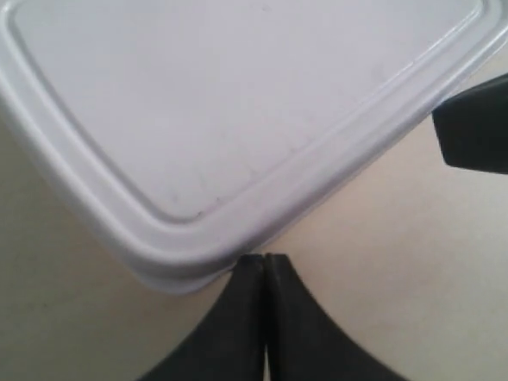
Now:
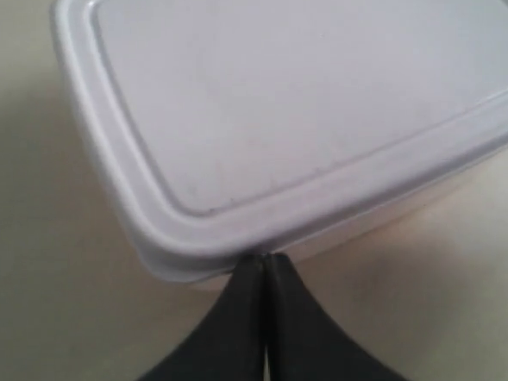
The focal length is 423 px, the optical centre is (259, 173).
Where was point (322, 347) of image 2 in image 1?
on the gripper
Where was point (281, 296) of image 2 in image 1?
on the gripper
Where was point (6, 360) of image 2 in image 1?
out of view
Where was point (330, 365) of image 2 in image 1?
on the gripper
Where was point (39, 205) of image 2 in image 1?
out of view
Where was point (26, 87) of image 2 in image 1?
out of view
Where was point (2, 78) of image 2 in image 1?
out of view
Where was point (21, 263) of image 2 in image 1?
out of view
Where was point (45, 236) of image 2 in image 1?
out of view
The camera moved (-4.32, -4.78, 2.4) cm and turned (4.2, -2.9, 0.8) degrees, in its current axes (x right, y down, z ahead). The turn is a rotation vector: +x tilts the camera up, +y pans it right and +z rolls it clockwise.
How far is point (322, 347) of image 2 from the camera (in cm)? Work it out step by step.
Match in image 1: it moves with the camera, so can't triangulate
Depth by eye ≈ 7.2 cm
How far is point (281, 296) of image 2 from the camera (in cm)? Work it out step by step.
Match in image 1: it moves with the camera, so can't triangulate
Depth by eye ≈ 9.1 cm
